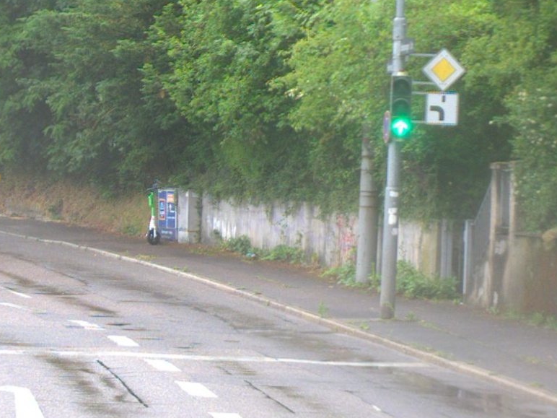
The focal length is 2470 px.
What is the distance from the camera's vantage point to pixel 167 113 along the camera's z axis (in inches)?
2012

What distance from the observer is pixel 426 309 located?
3690 cm

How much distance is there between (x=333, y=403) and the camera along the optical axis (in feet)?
75.2

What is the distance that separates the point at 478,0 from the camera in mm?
37026

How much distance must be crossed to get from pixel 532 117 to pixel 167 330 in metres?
5.65

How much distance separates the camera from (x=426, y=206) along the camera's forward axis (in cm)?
3822

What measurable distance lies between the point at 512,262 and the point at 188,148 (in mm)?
18062

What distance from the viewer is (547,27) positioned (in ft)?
106

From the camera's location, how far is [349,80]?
4063 cm

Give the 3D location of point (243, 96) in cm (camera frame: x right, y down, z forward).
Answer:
(-62, -199, 4426)

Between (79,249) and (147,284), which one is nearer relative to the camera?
(147,284)

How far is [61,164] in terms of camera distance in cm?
5973

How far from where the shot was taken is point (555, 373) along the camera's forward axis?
87.4ft

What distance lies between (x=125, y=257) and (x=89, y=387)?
25.1 metres

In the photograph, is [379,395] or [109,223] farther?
[109,223]

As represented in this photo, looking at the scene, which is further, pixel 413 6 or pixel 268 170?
pixel 268 170

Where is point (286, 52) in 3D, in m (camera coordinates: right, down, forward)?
(0.13, -2.76, 44.02)

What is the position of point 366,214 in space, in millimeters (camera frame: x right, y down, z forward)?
(1486, 94, 41930)

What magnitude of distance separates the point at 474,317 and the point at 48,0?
24.3 meters

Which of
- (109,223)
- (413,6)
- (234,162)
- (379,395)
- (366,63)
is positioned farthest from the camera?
(109,223)

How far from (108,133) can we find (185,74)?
9353mm

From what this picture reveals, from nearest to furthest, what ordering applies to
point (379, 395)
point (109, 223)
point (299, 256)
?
point (379, 395)
point (299, 256)
point (109, 223)

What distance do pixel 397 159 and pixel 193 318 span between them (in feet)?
18.0
